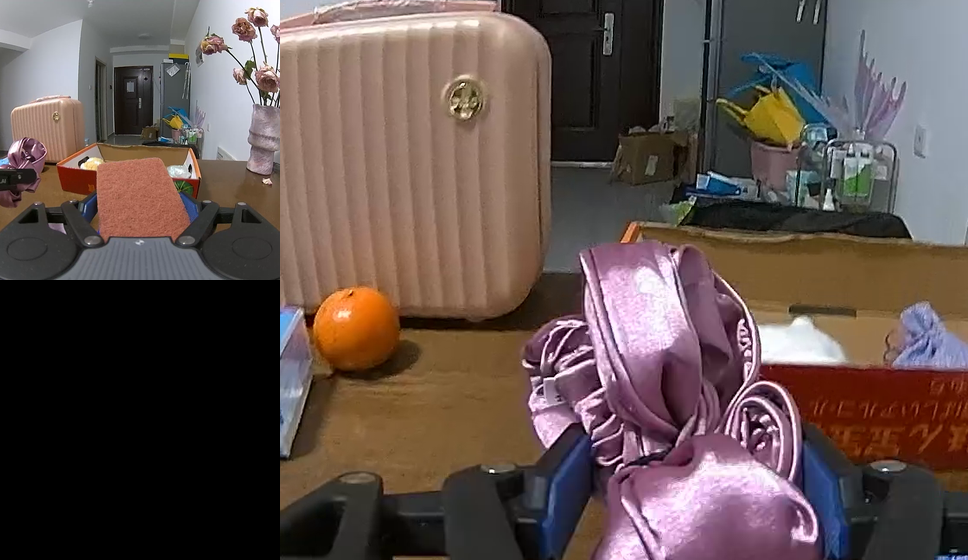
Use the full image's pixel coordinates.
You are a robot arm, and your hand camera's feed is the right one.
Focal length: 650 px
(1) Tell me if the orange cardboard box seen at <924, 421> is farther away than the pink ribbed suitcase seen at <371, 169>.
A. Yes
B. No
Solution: B.
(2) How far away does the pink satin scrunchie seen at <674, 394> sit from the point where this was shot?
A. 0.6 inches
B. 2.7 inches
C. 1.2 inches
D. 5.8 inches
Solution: D.
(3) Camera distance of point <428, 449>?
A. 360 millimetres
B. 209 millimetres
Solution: A.
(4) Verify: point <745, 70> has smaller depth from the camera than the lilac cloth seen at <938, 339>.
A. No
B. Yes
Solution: A.
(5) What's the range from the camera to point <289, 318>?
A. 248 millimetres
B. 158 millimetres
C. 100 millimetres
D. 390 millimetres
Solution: D.
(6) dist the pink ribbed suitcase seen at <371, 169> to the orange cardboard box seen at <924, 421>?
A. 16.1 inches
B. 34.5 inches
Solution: A.
